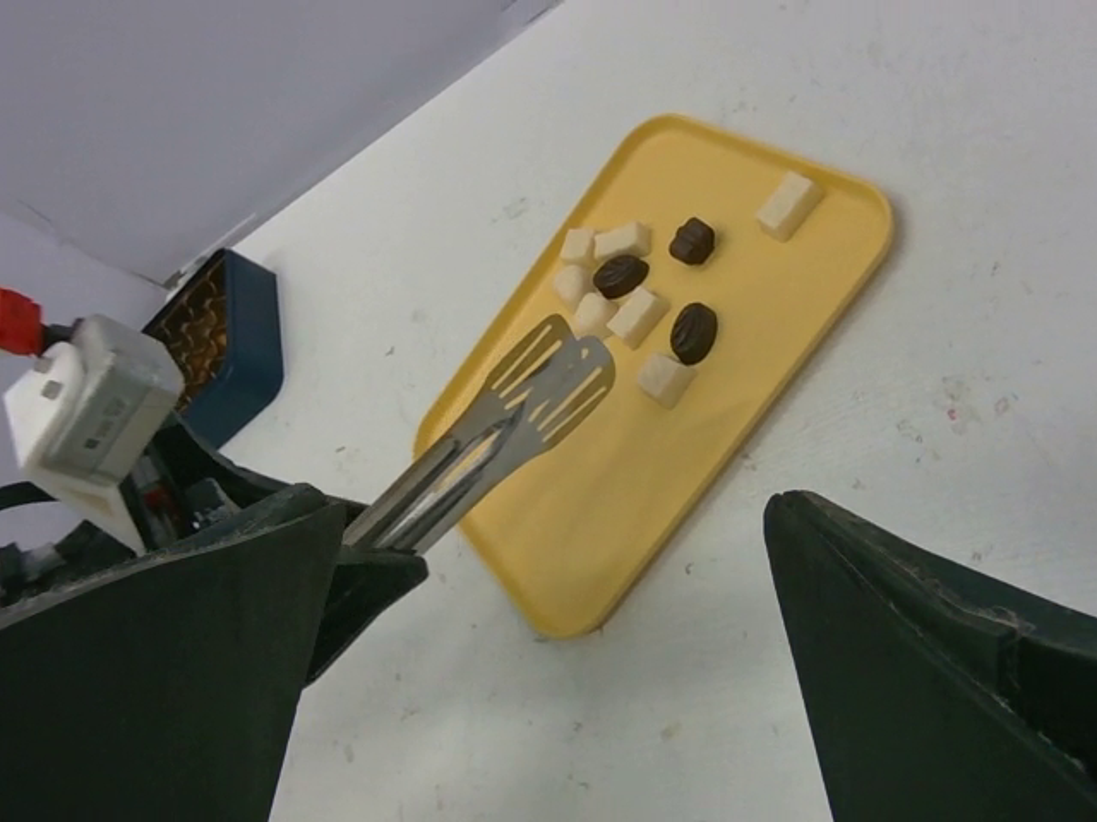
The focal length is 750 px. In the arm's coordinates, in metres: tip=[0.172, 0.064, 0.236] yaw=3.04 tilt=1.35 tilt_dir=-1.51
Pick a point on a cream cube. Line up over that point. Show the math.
Cream cube: pixel (794, 201)
Spot straight below the gripper: (876, 629)
Gap right in the picture ≈ -0.002 m
Gap up in the picture ≈ 0.229 m
Picture right, in the arm's axes = (cos(yaw), sin(yaw)) = (cos(3.04), sin(3.04)) = (-0.995, 0.101)
Picture up, in the arm's axes = (-sin(yaw), cos(yaw)) = (-0.101, -0.995)
Move = gap right × picture right + gap up × picture up = -0.002 × (-0.995, 0.101) + 0.229 × (-0.101, -0.995) = (-0.021, -0.228) m
New position = tip + move = (0.172, 0.064) + (-0.021, -0.228) = (0.151, -0.164) m
Distance to move = √((-0.021)² + (-0.228)²) = 0.229 m
Lined up to begin with (within 0.02 m)? 0.229 ≥ 0.02, so no
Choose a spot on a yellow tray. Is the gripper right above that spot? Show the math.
Yellow tray: pixel (571, 526)
Spot straight below the gripper: (876, 629)
Gap right in the picture ≈ -0.165 m
Gap up in the picture ≈ 0.075 m
Picture right, in the arm's axes = (cos(yaw), sin(yaw)) = (cos(3.04), sin(3.04)) = (-0.995, 0.101)
Picture up, in the arm's axes = (-sin(yaw), cos(yaw)) = (-0.101, -0.995)
Move = gap right × picture right + gap up × picture up = -0.165 × (-0.995, 0.101) + 0.075 × (-0.101, -0.995) = (0.157, -0.091) m
New position = tip + move = (0.172, 0.064) + (0.157, -0.091) = (0.329, -0.027) m
Distance to move = √(0.157² + (-0.091)²) = 0.181 m
Lined up (within 0.02 m)? 0.181 ≥ 0.02, so no
